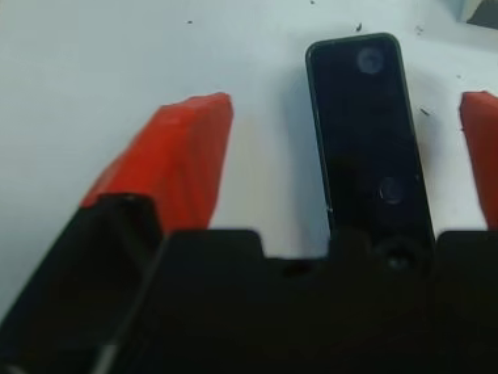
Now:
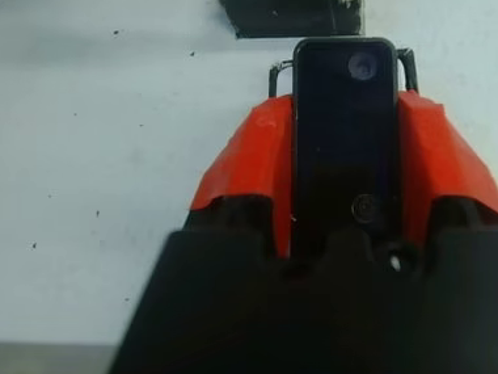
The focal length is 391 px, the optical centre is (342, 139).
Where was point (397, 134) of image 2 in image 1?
moved
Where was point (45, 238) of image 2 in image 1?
out of view
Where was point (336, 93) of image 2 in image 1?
moved
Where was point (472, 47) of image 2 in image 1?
out of view
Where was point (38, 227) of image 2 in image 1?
out of view
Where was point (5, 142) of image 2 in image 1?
out of view
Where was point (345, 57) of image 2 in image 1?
moved
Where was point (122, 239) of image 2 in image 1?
out of view
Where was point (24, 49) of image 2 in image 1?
out of view
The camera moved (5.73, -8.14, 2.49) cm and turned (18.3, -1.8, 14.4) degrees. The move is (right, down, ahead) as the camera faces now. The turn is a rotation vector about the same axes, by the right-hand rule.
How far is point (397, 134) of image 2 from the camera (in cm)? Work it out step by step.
Match in image 1: it moved, so can't triangulate
Estimated depth ≈ 11.0 cm
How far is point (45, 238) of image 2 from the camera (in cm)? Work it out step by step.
Match in image 1: out of view, so can't triangulate
Estimated depth ≈ 13.4 cm
